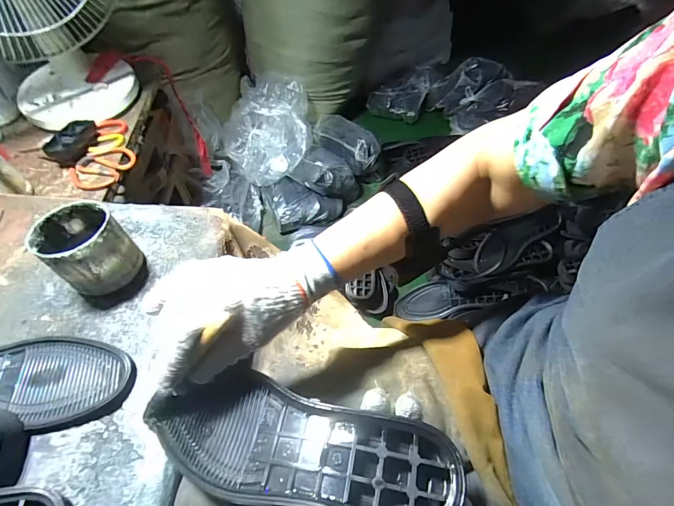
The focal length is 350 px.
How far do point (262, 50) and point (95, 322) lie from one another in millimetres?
1256

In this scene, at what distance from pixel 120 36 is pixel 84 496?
120.2 centimetres

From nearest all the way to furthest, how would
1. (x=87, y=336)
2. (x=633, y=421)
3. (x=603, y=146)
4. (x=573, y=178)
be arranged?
(x=633, y=421)
(x=603, y=146)
(x=573, y=178)
(x=87, y=336)

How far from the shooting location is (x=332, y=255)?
35.0 cm

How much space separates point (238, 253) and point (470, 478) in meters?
0.41

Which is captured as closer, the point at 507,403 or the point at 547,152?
the point at 547,152

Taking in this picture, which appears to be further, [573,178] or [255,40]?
[255,40]

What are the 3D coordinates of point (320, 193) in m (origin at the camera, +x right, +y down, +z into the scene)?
(-0.055, -0.199, 1.183)

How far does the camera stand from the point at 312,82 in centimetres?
134.1

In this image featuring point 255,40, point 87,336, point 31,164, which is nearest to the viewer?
point 87,336

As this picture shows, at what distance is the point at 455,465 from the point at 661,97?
0.27m

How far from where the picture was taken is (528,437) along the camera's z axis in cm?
30.4

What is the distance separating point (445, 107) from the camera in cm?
152.9

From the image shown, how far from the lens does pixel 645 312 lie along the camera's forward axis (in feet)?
0.60

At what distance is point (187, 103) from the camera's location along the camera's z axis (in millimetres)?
1222

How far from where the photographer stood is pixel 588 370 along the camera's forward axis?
0.725 ft

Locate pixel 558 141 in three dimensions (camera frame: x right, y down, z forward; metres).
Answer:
(0.164, -0.082, 0.261)

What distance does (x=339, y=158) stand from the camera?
1291 mm

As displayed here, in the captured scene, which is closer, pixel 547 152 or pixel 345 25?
pixel 547 152

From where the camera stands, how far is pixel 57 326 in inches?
17.04

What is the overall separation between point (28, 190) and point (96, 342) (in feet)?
1.39

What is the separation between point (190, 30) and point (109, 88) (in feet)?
1.86

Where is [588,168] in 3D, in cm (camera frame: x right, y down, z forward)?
(17.9, -5.9, 24.9)
